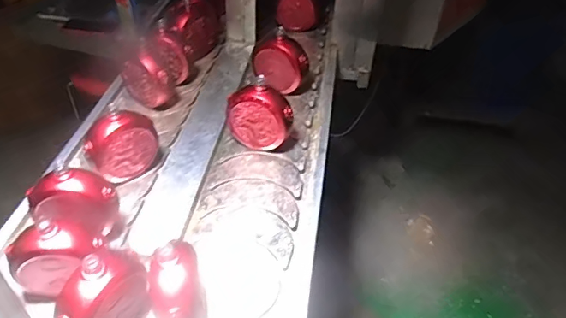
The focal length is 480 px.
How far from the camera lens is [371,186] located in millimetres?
1852

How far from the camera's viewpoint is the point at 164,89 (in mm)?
1076

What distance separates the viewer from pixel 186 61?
44.77 inches

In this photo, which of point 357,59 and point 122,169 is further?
point 357,59

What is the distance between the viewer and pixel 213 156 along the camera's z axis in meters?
0.992

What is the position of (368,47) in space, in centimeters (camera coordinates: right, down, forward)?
(23.5, -30.7, 133.2)

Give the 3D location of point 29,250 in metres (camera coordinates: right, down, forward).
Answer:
(-0.356, 0.128, 0.665)

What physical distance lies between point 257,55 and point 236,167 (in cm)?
30.2

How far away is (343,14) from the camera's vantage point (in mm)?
1281

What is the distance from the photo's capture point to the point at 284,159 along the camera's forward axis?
0.995m

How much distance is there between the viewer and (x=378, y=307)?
1.579m

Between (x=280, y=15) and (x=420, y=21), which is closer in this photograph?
(x=280, y=15)

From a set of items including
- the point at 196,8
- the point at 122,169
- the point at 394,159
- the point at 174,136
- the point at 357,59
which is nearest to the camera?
the point at 122,169

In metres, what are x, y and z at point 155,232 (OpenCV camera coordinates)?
(-0.222, 0.127, 0.830)

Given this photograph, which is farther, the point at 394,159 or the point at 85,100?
the point at 394,159

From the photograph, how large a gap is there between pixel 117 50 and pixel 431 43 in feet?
3.240

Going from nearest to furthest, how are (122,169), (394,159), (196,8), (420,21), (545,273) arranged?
1. (122,169)
2. (196,8)
3. (420,21)
4. (545,273)
5. (394,159)

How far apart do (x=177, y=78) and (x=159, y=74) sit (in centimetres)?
10.9

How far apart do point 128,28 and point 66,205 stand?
76.5 centimetres

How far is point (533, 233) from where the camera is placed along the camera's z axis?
5.611 ft

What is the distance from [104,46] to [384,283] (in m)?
1.166

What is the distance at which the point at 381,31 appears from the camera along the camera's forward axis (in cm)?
161.6

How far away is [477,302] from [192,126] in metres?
1.095
